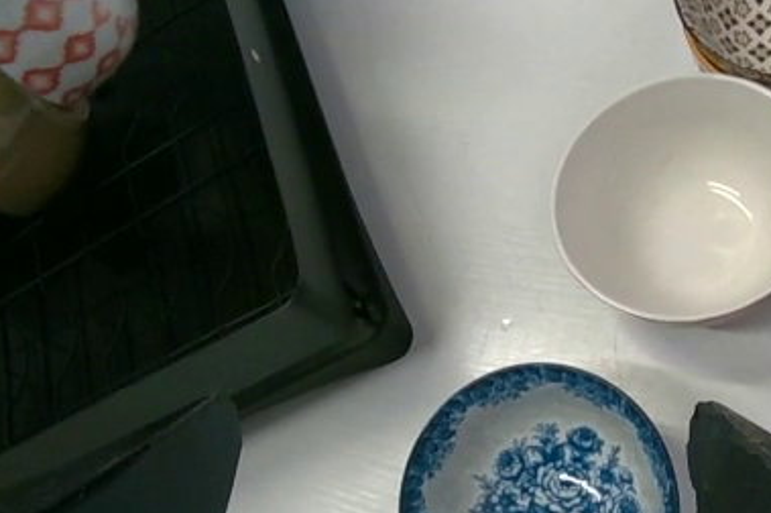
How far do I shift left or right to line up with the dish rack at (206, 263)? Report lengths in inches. left by 6
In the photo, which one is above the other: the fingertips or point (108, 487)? the fingertips
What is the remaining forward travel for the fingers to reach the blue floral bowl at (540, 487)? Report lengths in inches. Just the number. 4
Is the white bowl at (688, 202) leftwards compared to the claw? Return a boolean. false
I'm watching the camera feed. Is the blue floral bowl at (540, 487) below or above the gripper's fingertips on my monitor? below
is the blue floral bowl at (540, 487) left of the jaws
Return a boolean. false
